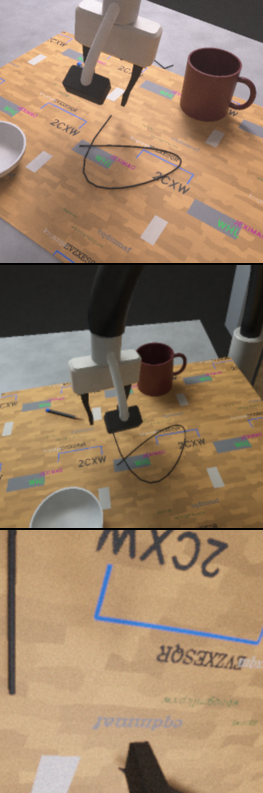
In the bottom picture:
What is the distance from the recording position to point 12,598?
0.115 metres

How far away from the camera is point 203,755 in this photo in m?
0.207

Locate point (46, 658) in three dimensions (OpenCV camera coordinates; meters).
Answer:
(-0.033, -0.001, 0.135)

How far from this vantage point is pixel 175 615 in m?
0.147

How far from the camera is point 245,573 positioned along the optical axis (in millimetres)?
151

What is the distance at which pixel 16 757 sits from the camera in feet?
0.513

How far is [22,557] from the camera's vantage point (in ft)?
0.368

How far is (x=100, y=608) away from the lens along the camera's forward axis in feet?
0.437

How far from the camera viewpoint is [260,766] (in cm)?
24.3

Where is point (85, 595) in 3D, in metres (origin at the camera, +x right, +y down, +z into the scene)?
(-0.017, -0.024, 0.128)

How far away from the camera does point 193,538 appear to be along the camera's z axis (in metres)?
0.133
